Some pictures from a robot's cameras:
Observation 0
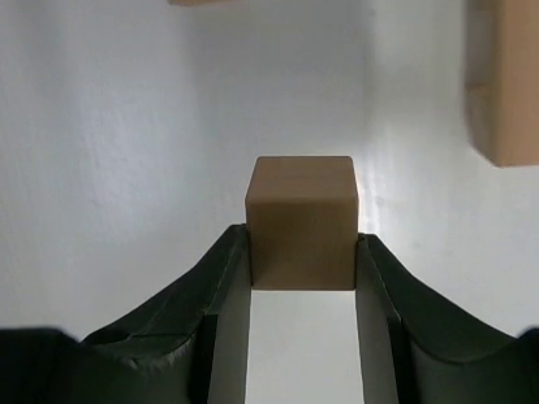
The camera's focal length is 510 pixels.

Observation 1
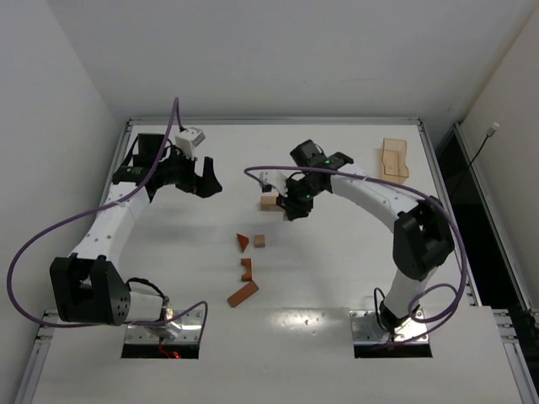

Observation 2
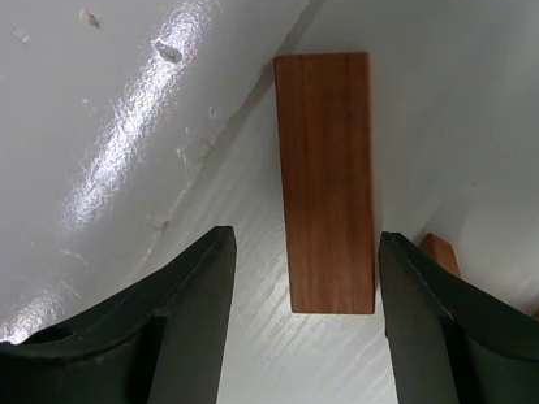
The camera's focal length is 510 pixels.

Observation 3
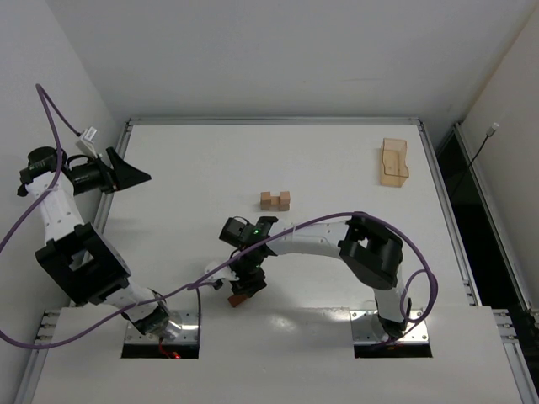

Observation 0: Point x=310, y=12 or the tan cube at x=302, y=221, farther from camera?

point x=310, y=12

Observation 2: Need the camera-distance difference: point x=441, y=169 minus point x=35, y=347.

95 millimetres

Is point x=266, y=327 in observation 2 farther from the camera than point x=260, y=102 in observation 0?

nope

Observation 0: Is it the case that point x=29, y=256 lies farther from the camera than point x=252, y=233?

yep

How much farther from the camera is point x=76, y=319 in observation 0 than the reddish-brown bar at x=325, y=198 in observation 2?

128 millimetres

